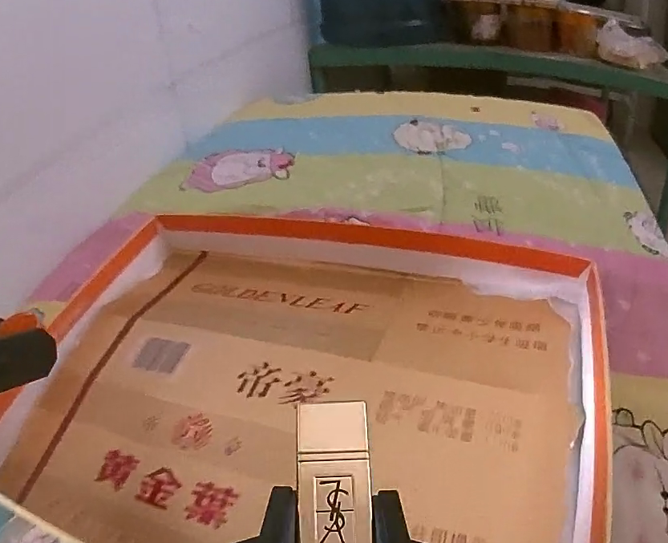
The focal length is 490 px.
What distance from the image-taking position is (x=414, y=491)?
0.619 feet

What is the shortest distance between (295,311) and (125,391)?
0.355 feet

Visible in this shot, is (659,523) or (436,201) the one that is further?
(436,201)

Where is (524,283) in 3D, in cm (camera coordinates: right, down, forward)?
(11.4, 0.4, 28.2)

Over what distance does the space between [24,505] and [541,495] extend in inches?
9.84

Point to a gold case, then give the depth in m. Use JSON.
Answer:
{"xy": [333, 508], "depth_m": 0.105}

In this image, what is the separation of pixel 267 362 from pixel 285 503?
153 mm

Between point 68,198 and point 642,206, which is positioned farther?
point 68,198

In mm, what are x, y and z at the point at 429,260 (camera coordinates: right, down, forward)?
(58, -8, 302)

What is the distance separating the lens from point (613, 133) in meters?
1.802

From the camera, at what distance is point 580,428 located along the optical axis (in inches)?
7.91

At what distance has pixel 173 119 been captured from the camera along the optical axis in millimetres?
569

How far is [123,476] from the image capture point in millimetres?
207

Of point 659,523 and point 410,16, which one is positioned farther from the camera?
point 410,16

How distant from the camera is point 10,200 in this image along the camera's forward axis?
1.146 feet

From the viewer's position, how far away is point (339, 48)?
3.214 feet

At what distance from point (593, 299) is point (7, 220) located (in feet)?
1.395

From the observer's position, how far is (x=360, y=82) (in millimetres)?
1328
